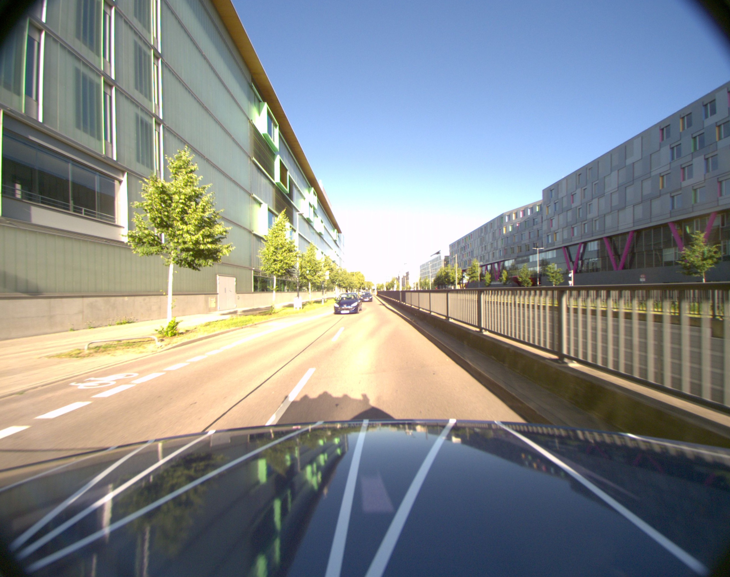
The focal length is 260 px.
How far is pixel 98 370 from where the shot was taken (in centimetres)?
604

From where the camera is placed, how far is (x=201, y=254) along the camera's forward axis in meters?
10.2

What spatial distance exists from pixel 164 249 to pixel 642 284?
64151 millimetres

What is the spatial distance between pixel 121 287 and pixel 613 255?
7078 cm

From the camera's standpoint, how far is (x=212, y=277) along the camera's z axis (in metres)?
18.7

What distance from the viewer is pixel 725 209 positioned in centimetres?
3319

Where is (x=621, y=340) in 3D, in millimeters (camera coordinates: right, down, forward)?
(10333, 1997, 10377)

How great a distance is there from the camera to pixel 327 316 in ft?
58.5

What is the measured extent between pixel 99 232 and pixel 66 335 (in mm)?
4388

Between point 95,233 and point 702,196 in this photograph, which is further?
point 702,196

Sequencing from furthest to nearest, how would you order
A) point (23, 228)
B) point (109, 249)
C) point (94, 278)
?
point (109, 249), point (94, 278), point (23, 228)

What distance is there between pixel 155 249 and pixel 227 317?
7.50 meters

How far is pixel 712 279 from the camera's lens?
1366 inches

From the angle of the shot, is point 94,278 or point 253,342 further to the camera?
point 94,278

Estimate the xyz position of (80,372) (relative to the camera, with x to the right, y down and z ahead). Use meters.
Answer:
(-6.52, 1.85, 5.85)

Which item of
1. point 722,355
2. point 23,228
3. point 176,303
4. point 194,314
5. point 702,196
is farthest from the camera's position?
point 702,196

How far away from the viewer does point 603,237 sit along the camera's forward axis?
166 feet

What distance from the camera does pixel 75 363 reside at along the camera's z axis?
21.1ft

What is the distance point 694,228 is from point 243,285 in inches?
2655

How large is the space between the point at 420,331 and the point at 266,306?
20373 millimetres

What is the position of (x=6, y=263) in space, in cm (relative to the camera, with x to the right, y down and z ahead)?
(-1149, -88, 819)

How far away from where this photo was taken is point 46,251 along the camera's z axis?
9.16 meters

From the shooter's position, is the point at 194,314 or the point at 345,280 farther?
the point at 345,280
